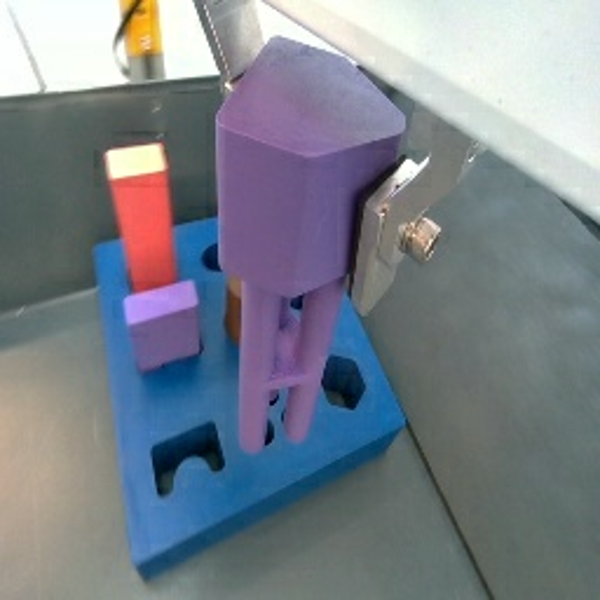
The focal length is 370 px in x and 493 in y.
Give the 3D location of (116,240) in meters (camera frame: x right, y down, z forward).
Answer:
(-0.177, -0.045, 0.364)

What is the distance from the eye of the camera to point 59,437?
318mm

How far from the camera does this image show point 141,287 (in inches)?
13.36

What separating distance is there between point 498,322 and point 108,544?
0.365 m

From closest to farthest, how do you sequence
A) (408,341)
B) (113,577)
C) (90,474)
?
(113,577) < (90,474) < (408,341)

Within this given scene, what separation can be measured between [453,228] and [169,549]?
337 millimetres

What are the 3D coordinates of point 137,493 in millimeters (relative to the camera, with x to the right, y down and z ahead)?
(-112, 104, 260)

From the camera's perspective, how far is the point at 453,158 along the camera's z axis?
89mm

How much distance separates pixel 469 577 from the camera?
316 millimetres

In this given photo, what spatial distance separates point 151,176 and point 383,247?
215mm

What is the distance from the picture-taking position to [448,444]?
0.346 meters

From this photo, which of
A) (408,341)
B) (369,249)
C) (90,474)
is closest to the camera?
(369,249)

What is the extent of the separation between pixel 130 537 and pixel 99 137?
261 mm

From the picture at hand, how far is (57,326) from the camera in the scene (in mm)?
367

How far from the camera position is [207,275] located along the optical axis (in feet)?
1.197

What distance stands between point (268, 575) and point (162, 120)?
0.324 m

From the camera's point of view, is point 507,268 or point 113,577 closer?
point 113,577

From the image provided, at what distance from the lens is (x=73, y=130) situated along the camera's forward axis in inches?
12.83

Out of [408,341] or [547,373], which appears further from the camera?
[408,341]

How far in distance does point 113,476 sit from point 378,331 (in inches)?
11.09

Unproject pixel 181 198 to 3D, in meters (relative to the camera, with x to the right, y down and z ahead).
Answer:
(-0.122, -0.084, 0.400)

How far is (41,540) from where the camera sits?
280 mm

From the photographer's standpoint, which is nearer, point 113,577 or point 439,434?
point 113,577
